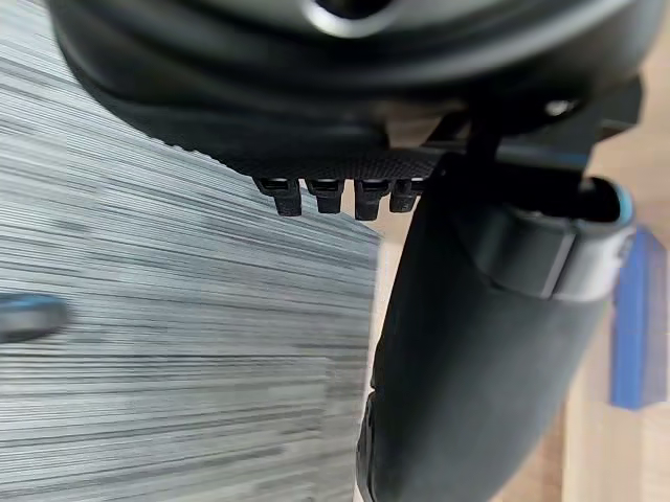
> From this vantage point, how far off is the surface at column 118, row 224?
About 50.6 centimetres
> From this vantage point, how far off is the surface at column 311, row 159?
About 6.3 centimetres
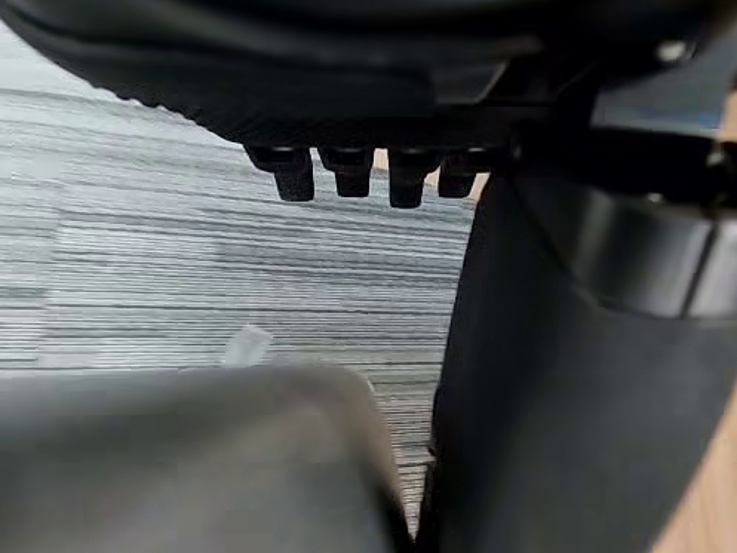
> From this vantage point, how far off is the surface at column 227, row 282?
About 50.8 centimetres
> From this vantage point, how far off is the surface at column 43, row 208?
About 47.5 centimetres
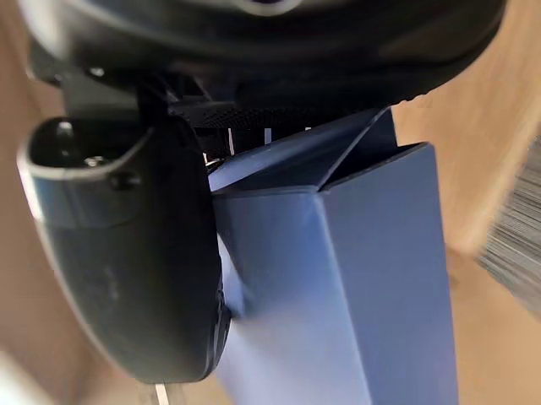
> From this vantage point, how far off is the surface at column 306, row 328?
About 7.5 centimetres
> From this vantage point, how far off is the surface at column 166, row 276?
About 5.5 centimetres
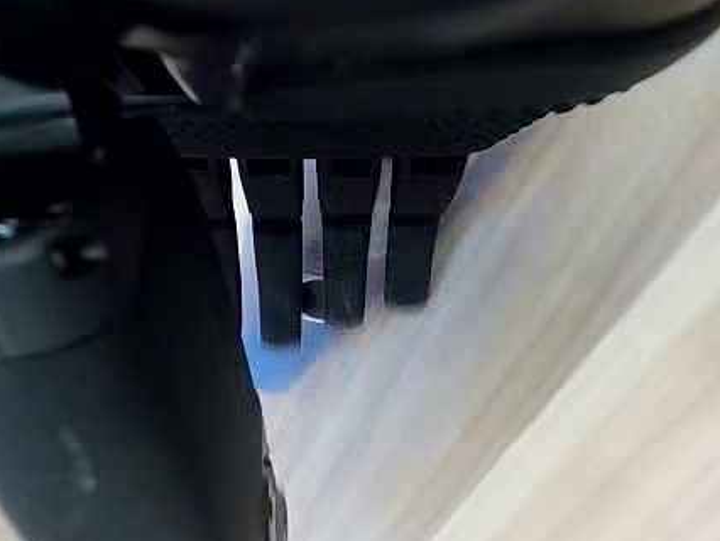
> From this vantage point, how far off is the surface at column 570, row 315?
About 10.3 centimetres
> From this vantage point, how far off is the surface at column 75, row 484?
About 5.0 centimetres
